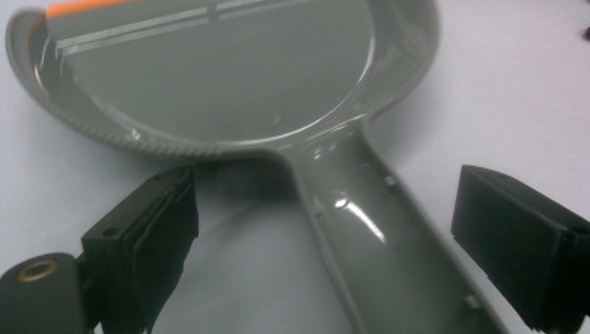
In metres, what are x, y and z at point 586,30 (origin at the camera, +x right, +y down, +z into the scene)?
(0.163, -0.076, 0.182)

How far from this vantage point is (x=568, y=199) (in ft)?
0.417

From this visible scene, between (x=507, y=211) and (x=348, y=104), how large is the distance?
8.8cm

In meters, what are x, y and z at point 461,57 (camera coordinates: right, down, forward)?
(0.087, -0.057, 0.169)

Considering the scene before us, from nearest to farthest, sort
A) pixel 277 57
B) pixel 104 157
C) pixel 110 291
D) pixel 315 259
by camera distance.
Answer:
pixel 110 291 → pixel 315 259 → pixel 104 157 → pixel 277 57

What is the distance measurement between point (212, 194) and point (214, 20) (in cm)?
10.1

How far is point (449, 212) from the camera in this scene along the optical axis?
4.85 inches

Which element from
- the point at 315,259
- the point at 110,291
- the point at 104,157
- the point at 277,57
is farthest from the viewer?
the point at 277,57

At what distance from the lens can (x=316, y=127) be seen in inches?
5.20

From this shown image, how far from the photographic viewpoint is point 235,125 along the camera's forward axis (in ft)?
0.454

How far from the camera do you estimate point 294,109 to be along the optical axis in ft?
0.475

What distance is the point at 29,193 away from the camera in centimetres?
12.4

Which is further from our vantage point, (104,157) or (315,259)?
(104,157)

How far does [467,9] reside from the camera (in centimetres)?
19.0

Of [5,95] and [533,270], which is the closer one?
[533,270]

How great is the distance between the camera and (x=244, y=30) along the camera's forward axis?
17.0 cm

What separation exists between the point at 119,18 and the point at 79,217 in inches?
4.29

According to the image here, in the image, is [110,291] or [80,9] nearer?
[110,291]

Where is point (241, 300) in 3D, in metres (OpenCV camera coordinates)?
(-0.017, 0.043, 0.105)

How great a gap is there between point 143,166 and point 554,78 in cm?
19.8

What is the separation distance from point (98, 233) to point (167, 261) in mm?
18

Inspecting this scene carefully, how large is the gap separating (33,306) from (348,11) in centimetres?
18.4

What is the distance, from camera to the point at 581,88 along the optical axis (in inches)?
6.25
